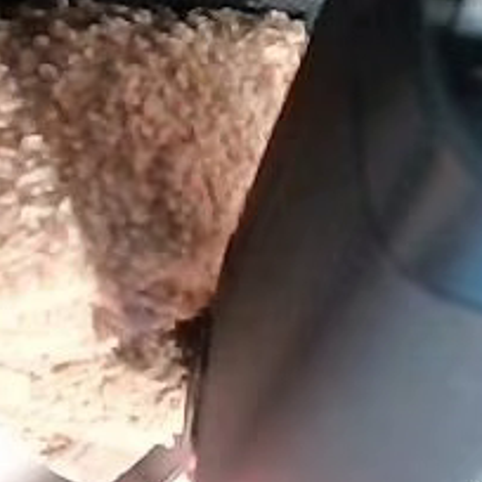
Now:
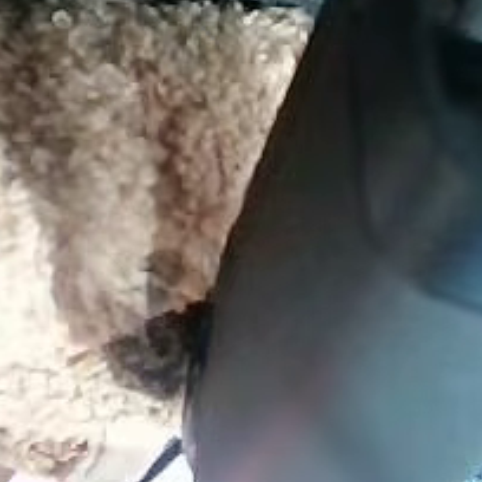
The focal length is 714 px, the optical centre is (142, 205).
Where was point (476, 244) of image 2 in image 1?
on the gripper
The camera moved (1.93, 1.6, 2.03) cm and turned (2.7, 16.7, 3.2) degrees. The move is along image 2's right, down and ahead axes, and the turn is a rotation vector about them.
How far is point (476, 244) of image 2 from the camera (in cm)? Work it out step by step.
Same point in image 1: it moves with the camera, so can't triangulate
Depth by eye ≈ 5.5 cm
